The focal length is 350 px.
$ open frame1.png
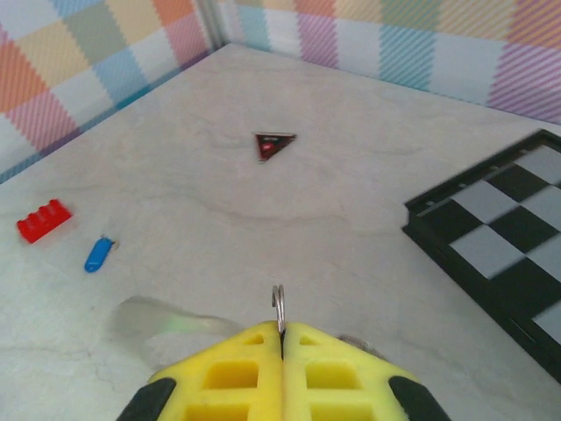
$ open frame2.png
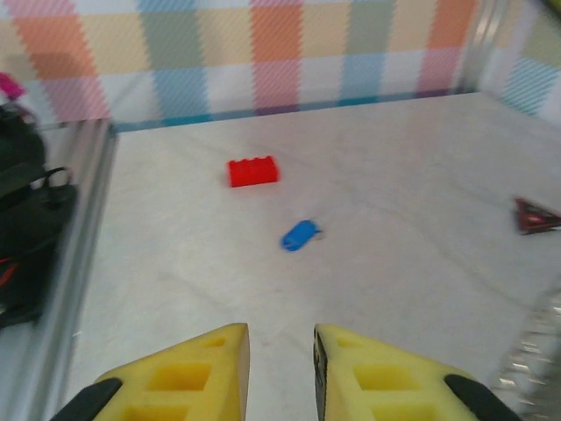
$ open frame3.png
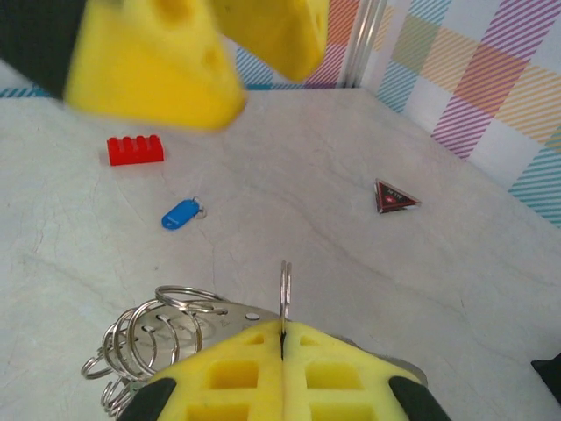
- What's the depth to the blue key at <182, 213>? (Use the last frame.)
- 368 millimeters
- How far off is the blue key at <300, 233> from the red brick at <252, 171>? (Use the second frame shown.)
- 120 millimeters
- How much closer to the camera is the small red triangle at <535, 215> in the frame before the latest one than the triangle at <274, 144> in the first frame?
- 107 millimeters
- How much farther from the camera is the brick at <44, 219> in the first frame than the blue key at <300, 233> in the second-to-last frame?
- 109 millimeters
